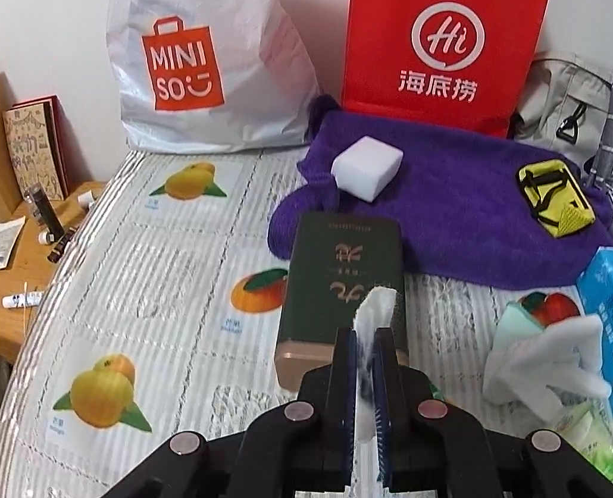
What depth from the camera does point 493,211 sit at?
37.0 centimetres

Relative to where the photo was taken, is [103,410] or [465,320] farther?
[465,320]

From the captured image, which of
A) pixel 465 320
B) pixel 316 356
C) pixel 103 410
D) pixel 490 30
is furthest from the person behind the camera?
pixel 490 30

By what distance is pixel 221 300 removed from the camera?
0.298 meters

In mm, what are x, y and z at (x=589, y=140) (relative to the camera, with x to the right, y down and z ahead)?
(384, -153, 377)

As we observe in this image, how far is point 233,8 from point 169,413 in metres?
0.335

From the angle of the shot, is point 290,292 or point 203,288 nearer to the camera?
point 290,292

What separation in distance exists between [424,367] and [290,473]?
0.729 feet

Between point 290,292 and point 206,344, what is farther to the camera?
point 206,344

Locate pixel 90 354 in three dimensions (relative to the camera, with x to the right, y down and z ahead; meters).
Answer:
(-0.182, 0.086, 0.257)

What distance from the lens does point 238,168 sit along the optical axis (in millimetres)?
408

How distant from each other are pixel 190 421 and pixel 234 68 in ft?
1.002

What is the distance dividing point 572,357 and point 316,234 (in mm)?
227

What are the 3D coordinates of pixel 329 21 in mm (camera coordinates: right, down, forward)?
(21, -317, 441)

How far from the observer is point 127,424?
0.223m

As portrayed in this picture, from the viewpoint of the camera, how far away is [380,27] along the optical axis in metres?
0.348

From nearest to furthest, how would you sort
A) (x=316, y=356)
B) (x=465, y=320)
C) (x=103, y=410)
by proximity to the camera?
(x=316, y=356) < (x=103, y=410) < (x=465, y=320)

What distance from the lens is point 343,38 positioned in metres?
0.458

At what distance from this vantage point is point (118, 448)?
210mm

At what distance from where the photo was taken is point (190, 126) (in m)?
0.380

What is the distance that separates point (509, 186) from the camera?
39.8 centimetres

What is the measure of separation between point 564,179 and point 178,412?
0.472 metres

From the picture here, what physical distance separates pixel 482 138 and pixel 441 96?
0.081 metres
